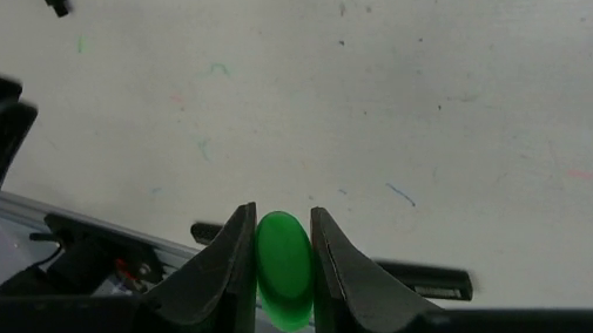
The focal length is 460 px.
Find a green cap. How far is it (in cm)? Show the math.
Position in the image: (282, 240)
Opposite edges: (280, 211), (290, 332)
Apparent size = √((290 - 280)² + (332 - 211)²) = 121 px
Physical size ≈ 3.4 cm
Depth = focal length · physical size / apparent size = 460 · 3.4 / 121 = 12.9 cm
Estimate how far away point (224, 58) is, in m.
0.32
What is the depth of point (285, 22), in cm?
27.5
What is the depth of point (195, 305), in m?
0.08
